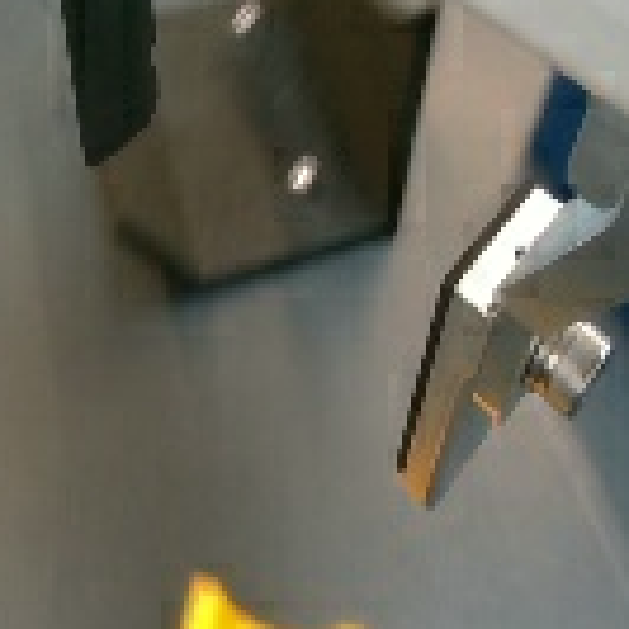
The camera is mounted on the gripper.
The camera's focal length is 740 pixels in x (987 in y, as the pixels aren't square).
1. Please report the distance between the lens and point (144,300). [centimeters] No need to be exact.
Looking through the camera, point (144,300) is about 27 centimeters away.
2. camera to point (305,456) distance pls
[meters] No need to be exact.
Relative to the camera, point (305,456) sits at a depth of 0.24 meters.
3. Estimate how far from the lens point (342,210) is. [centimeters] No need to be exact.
The distance from the camera to point (342,210) is 28 centimeters.
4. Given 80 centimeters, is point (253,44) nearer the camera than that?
Yes.
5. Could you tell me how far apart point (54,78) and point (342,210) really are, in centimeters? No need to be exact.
The direct distance between point (54,78) and point (342,210) works out to 14 centimeters.
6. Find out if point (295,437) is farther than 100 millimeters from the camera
Yes.
